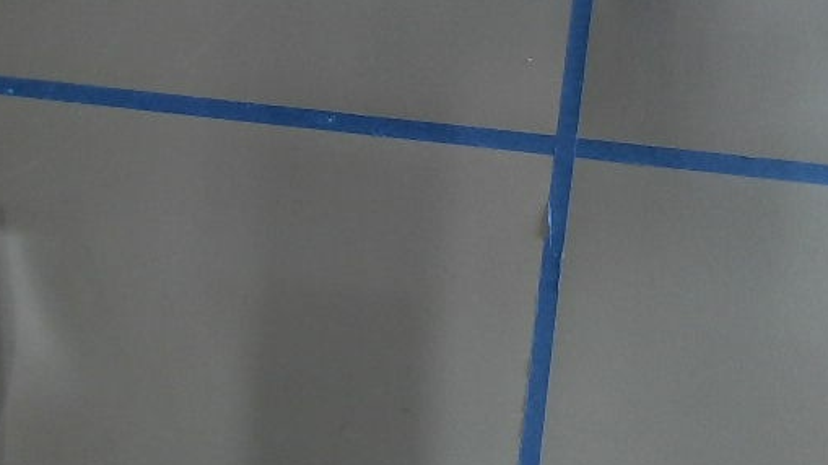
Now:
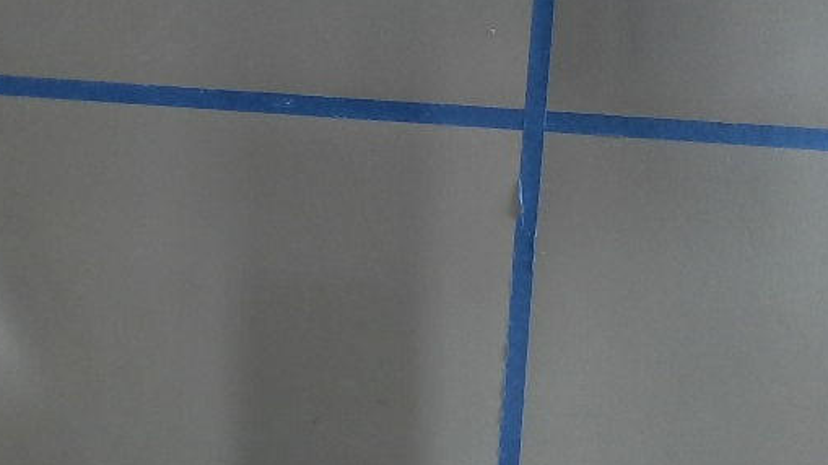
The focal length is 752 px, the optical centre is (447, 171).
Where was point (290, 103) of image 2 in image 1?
[332, 120]
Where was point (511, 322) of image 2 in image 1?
[536, 339]
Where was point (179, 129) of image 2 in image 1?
[225, 140]
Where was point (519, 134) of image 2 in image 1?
[550, 158]
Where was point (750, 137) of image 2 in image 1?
[771, 171]
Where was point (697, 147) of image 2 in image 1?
[720, 178]
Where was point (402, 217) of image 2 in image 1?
[435, 233]
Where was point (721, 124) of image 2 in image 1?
[744, 157]
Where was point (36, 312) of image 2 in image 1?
[78, 311]
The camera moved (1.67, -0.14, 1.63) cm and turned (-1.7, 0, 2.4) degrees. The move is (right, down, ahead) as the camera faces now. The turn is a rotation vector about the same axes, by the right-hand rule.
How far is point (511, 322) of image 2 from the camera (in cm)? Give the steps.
In image 1: (536, 339)
Lens distortion: small
Without the rotation = (536, 339) rotated by (1.7, 0, -2.4) degrees = (542, 312)
Disparity in x = 542 - 511 = 31 px
Pixels from centre = 542 - 447 = 95 px
Depth = (focal length * move right - pixels from centre * move ahead) / disparity = (752 * 1.67 - 95 * 1.63) / 31 = (1255.84 - 154.85) / 31 = 1100.99 / 31 = 35.5 cm
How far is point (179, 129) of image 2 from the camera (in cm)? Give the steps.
In image 1: (225, 140)
Lens distortion: small
Without the rotation = (225, 140) rotated by (1.7, 0, -2.4) degrees = (223, 127)
Disparity in x = 223 - 179 = 44 px
Pixels from centre = 223 - 447 = -224 px
Depth = (focal length * move right - pixels from centre * move ahead) / disparity = (752 * 1.67 - (-224) * 1.63) / 44 = (1255.84 - (-365.12)) / 44 = 1620.96 / 44 = 36.8 cm
